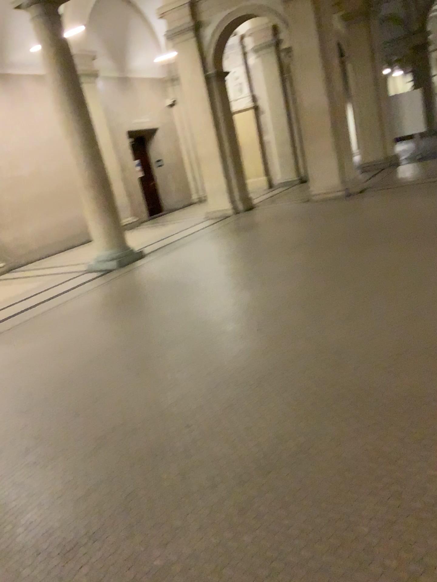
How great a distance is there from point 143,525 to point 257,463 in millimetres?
566

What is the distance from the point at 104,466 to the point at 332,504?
3.91ft

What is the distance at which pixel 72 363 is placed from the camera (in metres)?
4.09

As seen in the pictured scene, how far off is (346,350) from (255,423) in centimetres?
94

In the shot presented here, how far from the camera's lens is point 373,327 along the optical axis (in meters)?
3.45

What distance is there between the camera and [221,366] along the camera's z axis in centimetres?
339

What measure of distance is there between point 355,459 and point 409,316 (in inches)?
66.4

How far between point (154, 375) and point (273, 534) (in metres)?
1.83

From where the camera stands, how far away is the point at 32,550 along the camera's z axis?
2.01 m

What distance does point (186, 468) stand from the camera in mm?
2318

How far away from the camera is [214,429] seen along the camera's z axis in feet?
8.52

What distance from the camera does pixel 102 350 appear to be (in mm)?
4266

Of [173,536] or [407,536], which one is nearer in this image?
[407,536]

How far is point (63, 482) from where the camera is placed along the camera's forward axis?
243 cm

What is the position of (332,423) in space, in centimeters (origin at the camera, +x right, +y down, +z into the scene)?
(57, 69, 242)

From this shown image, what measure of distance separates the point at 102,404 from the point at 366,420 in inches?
67.1

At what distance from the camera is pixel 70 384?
12.0 ft

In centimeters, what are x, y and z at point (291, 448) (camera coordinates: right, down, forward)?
(35, 77, 229)

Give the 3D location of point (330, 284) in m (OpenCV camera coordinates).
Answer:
(1.07, 0.00, 4.61)
